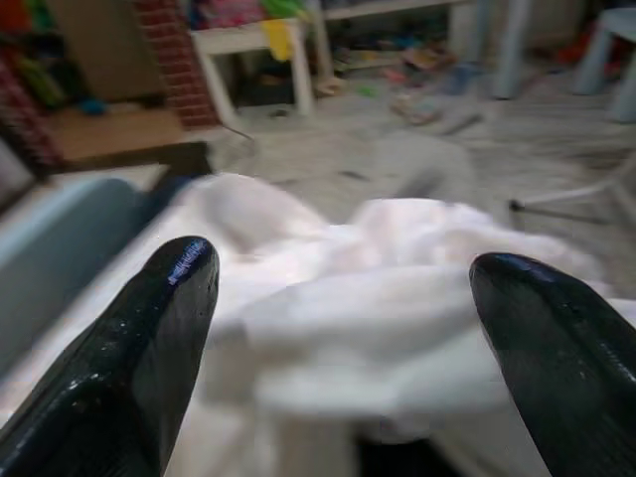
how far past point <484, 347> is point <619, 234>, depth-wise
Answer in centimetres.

85.4

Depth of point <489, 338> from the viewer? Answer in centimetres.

9.7

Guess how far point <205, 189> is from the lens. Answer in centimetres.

24.3

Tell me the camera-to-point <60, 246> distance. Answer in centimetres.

28.8

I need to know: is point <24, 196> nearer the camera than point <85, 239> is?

no

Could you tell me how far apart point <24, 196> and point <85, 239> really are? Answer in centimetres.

68.7

